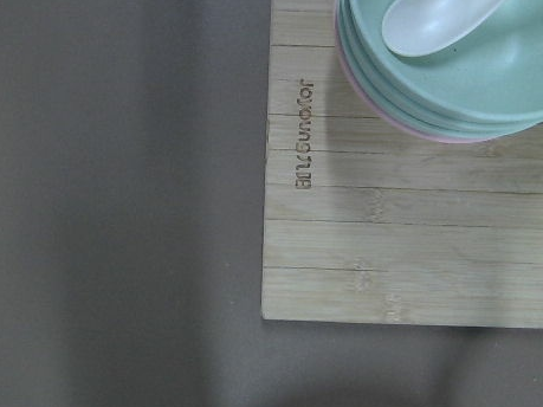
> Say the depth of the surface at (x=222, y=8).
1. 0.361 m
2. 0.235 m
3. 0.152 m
1
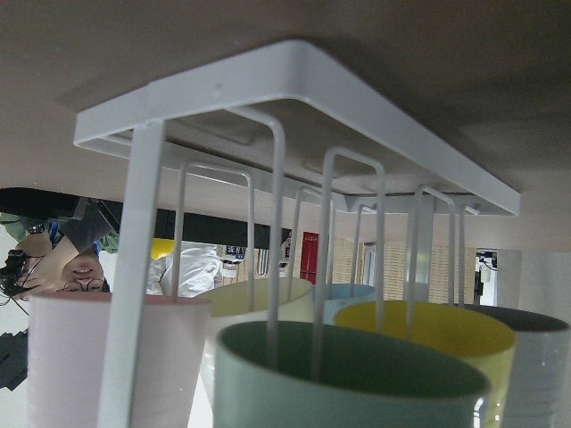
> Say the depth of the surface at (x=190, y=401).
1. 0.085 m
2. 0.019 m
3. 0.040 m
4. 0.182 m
4
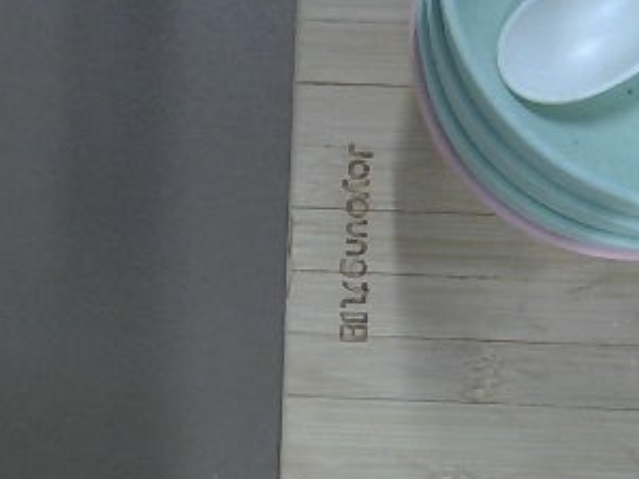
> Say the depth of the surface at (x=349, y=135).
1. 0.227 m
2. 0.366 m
2
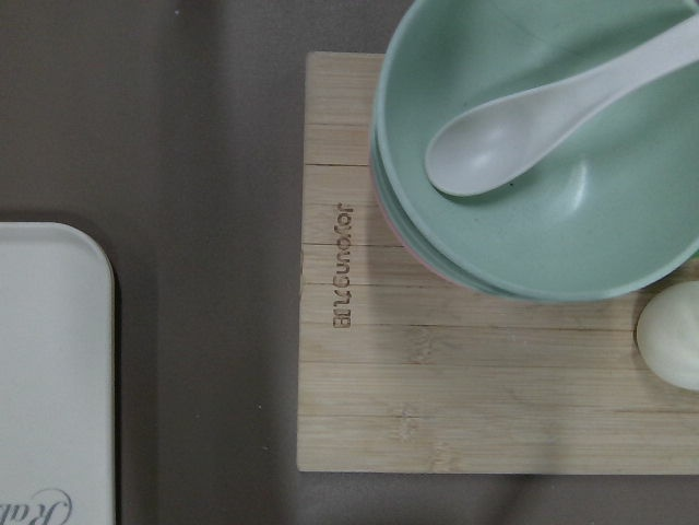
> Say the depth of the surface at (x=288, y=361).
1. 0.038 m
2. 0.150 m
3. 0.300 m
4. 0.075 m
3
